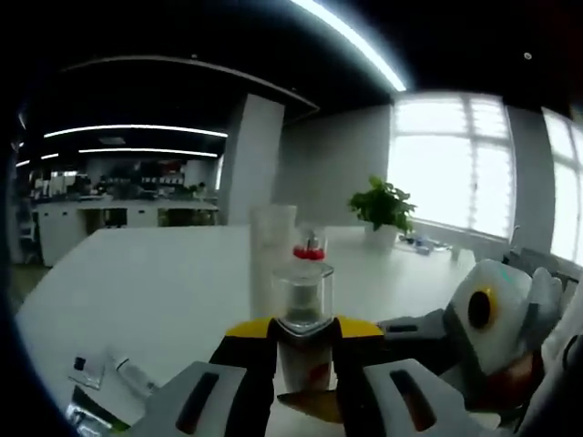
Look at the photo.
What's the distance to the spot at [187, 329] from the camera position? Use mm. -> 206 millimetres
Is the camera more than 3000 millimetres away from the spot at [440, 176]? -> no
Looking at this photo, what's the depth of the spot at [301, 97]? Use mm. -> 2477 millimetres
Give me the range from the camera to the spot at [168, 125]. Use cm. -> 314.3 centimetres
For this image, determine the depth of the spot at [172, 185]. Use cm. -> 417.4 centimetres
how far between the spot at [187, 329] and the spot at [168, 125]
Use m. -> 4.785 metres
